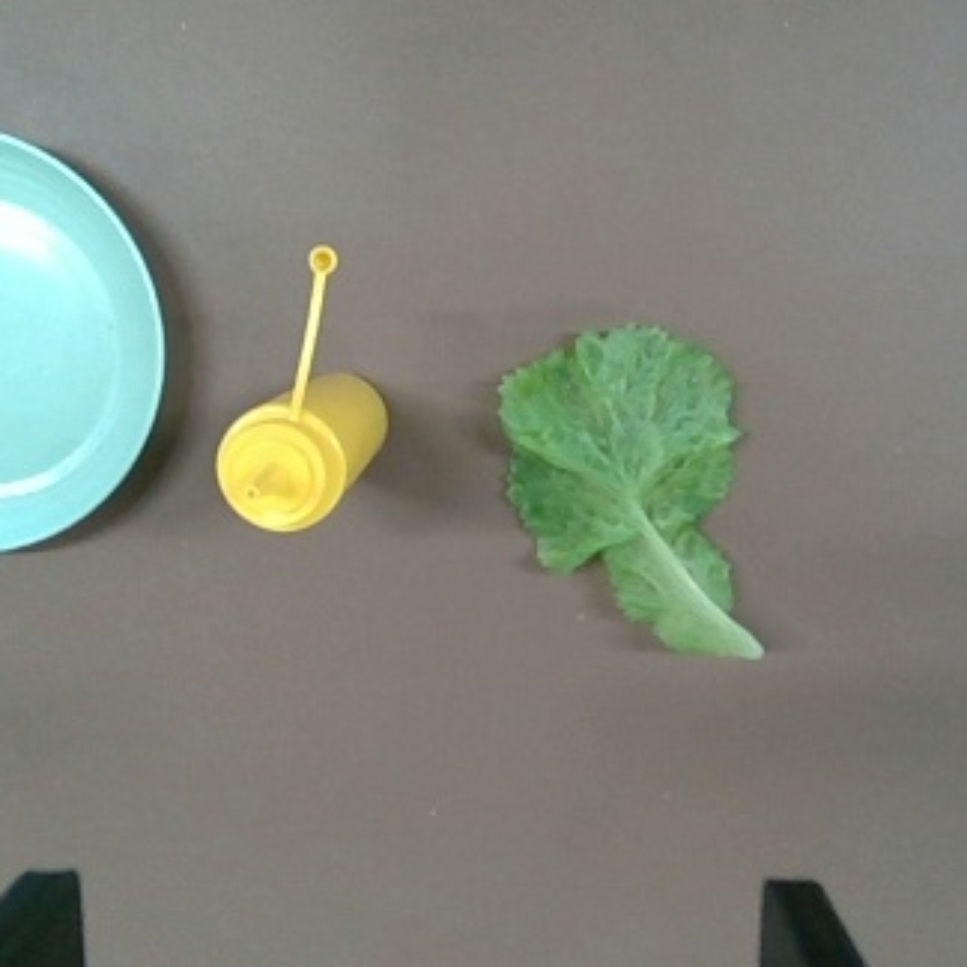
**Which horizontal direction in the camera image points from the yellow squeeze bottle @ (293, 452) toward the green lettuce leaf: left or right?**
Right.

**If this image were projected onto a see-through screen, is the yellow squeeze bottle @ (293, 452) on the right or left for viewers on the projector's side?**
Left.

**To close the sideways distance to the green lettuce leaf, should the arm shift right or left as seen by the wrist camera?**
Right.

